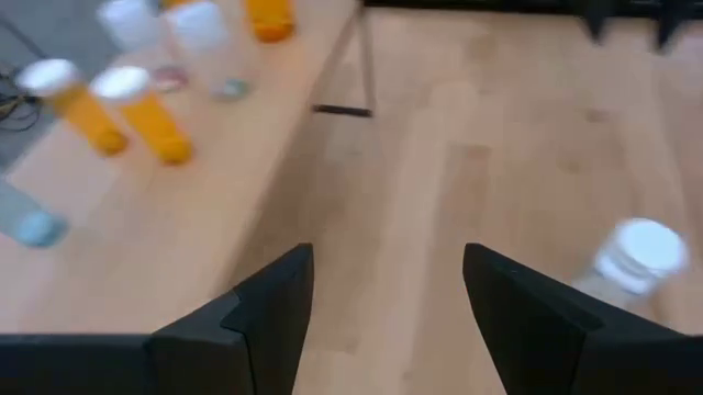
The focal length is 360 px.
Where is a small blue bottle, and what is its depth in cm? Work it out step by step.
Pixel: (30, 224)
Opposite edges: (12, 237), (35, 202)
Size in the image = sqrt((35 - 12)^2 + (237 - 202)^2) = 42 px
Actual size: about 2.3 cm
Depth = focal length * actual size / size in the image = 360 * 2.3 / 42 = 19.7 cm
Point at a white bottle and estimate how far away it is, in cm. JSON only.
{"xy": [643, 252], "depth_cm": 23.6}
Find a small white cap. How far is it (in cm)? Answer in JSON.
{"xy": [49, 76], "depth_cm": 20.1}
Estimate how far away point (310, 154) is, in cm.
42.5
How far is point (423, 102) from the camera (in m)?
0.455
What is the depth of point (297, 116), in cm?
24.8
